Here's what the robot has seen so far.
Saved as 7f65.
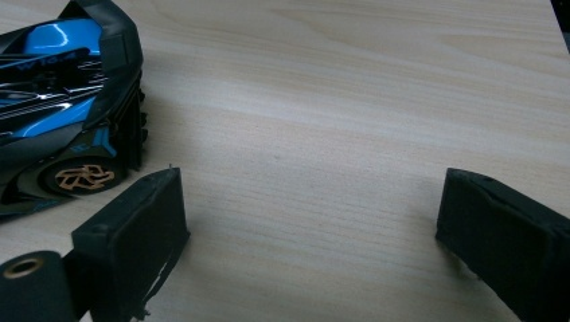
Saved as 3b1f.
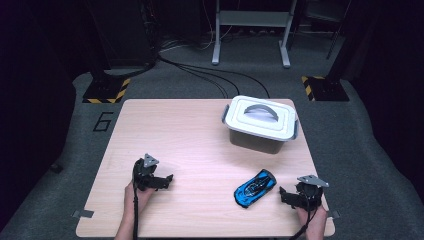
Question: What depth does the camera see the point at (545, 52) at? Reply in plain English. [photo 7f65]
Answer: Roughly 13.8 centimeters from the viewpoint.

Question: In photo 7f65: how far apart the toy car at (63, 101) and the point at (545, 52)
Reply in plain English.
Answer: I get 20.2 centimeters.

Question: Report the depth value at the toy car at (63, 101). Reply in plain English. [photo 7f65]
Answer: 9.2 centimeters.

